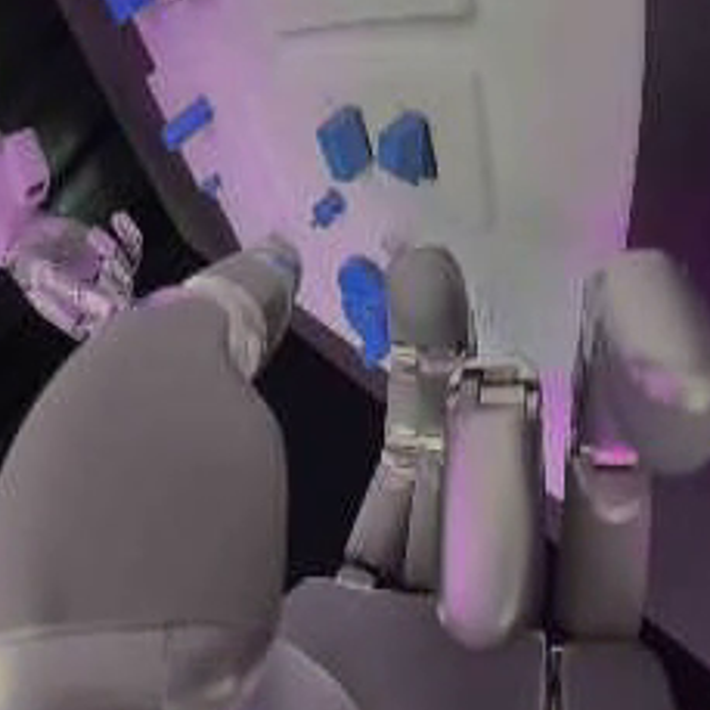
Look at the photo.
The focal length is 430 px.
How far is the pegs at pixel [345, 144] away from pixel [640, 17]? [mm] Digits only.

119

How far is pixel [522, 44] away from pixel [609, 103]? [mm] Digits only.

29

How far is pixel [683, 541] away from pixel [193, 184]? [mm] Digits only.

543

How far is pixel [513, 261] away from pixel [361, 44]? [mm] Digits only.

94

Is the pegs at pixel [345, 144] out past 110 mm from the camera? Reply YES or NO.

YES.

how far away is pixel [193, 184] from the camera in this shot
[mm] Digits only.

482

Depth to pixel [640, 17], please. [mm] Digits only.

79

